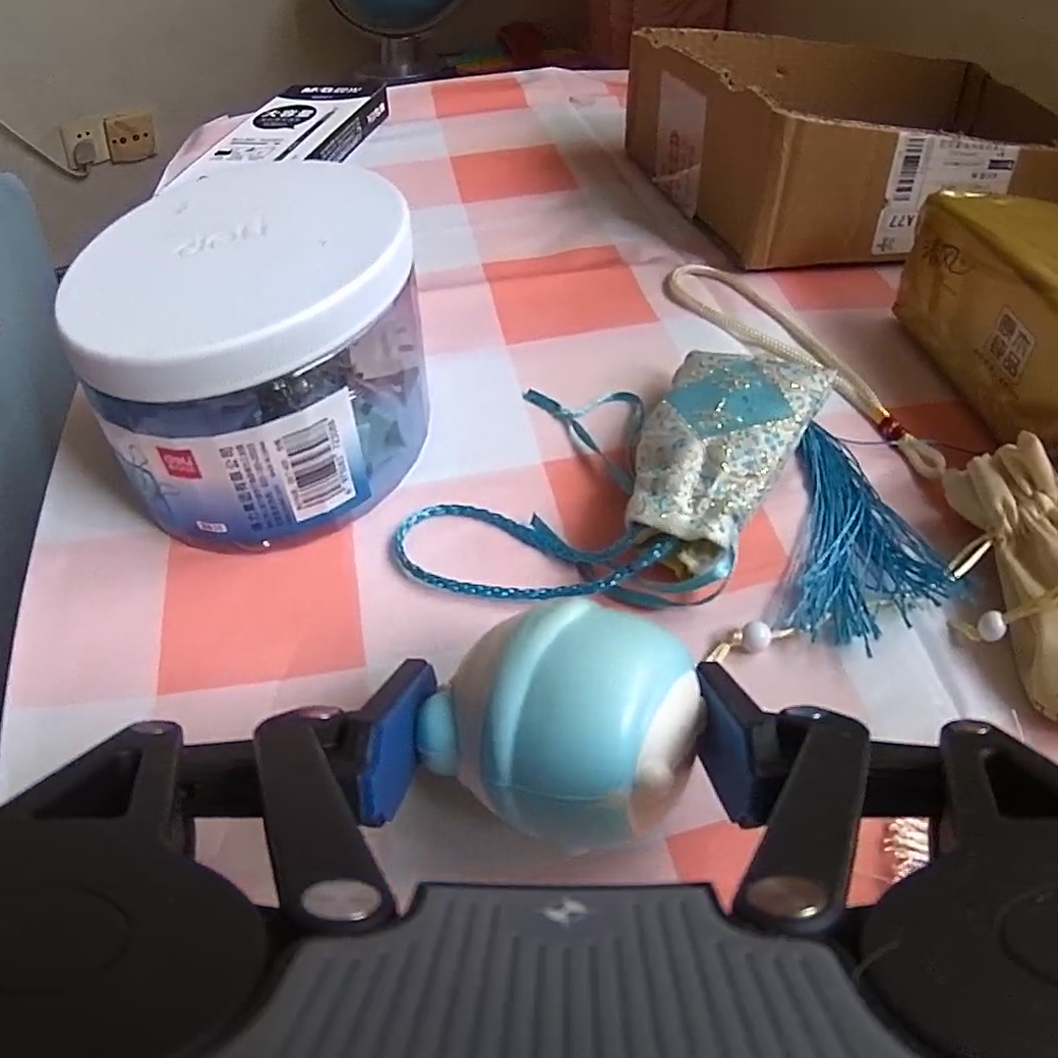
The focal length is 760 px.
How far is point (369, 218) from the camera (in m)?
0.188
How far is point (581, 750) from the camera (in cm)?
11.5
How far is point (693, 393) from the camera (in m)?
0.212
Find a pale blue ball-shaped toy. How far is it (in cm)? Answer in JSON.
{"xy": [570, 715], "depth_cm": 11.7}
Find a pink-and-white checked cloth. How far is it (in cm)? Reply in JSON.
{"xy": [547, 247], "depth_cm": 30.7}
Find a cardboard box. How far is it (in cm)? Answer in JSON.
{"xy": [807, 151], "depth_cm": 25.2}
